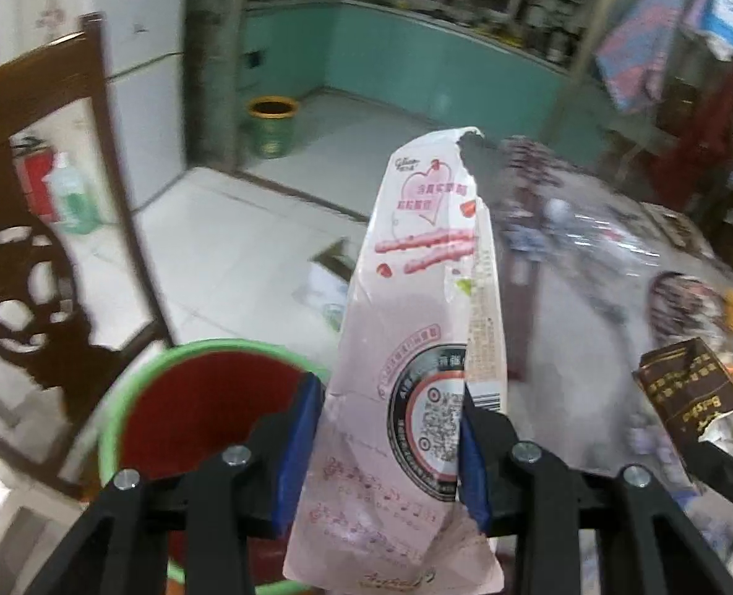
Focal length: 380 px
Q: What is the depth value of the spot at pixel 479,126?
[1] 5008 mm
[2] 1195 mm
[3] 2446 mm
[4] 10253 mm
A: 3
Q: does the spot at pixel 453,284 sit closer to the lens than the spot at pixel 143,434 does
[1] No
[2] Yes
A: 2
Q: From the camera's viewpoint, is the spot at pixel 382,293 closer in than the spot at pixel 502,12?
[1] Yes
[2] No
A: 1
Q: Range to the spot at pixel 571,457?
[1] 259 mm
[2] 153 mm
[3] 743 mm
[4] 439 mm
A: 1
